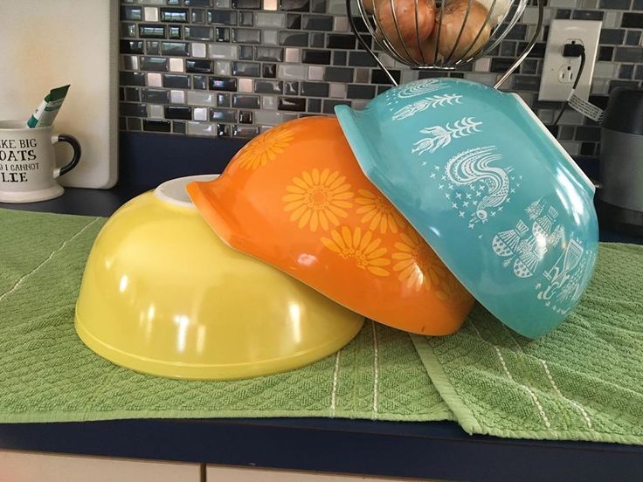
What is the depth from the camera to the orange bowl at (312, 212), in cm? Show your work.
Edges: (276, 125), (436, 336)
Real size across the line of sight ≈ 23.3 cm
Size in the image = √((436 - 276)² + (336 - 125)²) = 265 px
Focal length ≈ 580 px
Distance = focal length · real size / size in the image = 580 · 23.3 / 265 = 51.0 cm
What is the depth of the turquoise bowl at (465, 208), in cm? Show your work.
Edges: (343, 104), (546, 334)
Real size across the line of sight ≈ 26.0 cm
Size in the image = √((546 - 343)² + (334 - 104)²) = 307 px
Distance = focal length · real size / size in the image = 580 · 26.0 / 307 = 49.1 cm
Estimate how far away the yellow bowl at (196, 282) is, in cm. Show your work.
Edges: (74, 316), (363, 318)
Real size across the line of sight ≈ 25.1 cm
Size in the image = √((363 - 74)² + (318 - 316)²) = 289 px
Distance = focal length · real size / size in the image = 580 · 25.1 / 289 = 50.4 cm
